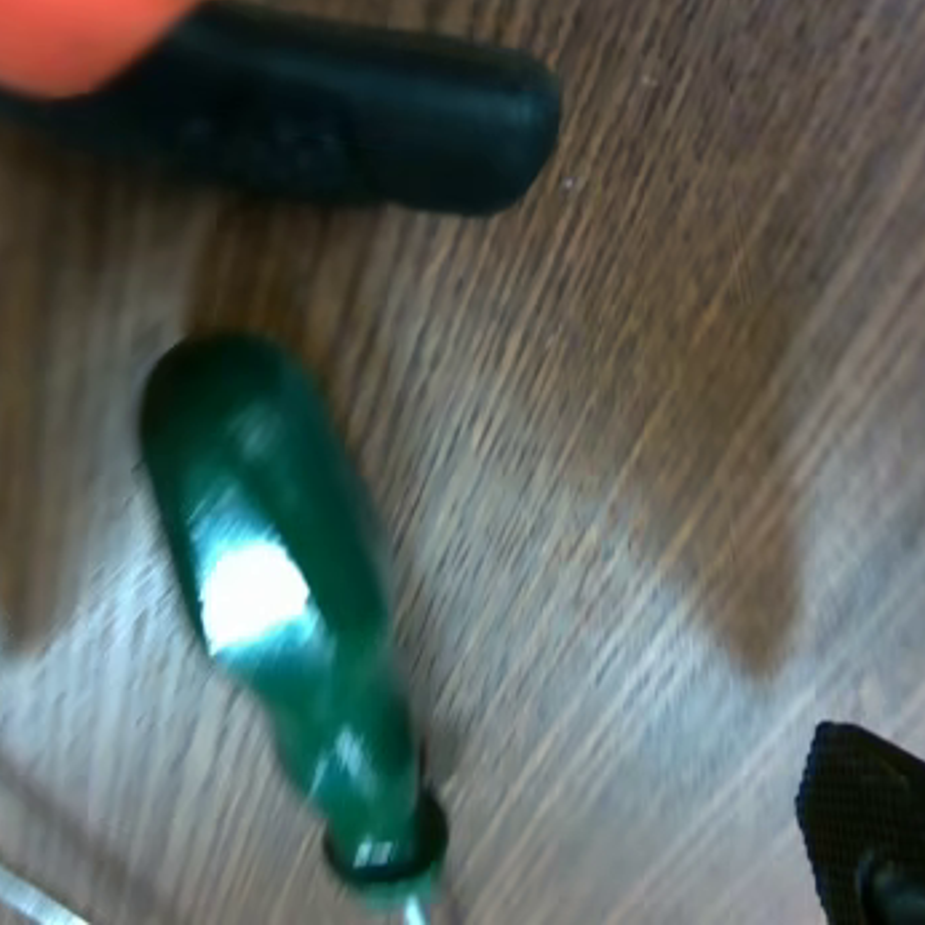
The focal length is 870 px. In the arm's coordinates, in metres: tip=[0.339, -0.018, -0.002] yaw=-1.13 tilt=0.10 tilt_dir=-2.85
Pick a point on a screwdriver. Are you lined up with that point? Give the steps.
Screwdriver: pixel (276, 552)
Where the gripper would land: (377, 759)
Gap right in the image ~ -0.008 m
Gap up in the image ~ 0.032 m
Image right, in the arm's axes = (cos(yaw), sin(yaw)) = (cos(-1.13), sin(-1.13)) = (0.427, -0.904)
Image up, in the arm's axes = (-sin(yaw), cos(yaw)) = (0.904, 0.427)
Move = gap right * image right + gap up * image up = -0.008 * (0.427, -0.904) + 0.032 * (0.904, 0.427) = (0.026, 0.021) m
New position = tip + move = (0.339, -0.018) + (0.026, 0.021) = (0.365, 0.003) m
Length of the move = sqrt(0.026**2 + 0.021**2) = 0.033 m
Lined up (within 0.02 m)? 0.033 >= 0.02, so no
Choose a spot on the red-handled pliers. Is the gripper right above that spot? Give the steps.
Red-handled pliers: pixel (308, 108)
Where the gripper would land: (377, 759)
Gap right in the image ~ -0.004 m
Gap up in the image ~ 0.068 m
Image right, in the arm's axes = (cos(yaw), sin(yaw)) = (cos(-1.13), sin(-1.13)) = (0.427, -0.904)
Image up, in the arm's axes = (-sin(yaw), cos(yaw)) = (0.904, 0.427)
Move = gap right * image right + gap up * image up = -0.004 * (0.427, -0.904) + 0.068 * (0.904, 0.427) = (0.060, 0.033) m
New position = tip + move = (0.339, -0.018) + (0.060, 0.033) = (0.399, 0.015) m
Length of the move = sqrt(0.060**2 + 0.033**2) = 0.068 m
Lined up (within 0.02 m)? 0.068 >= 0.02, so no
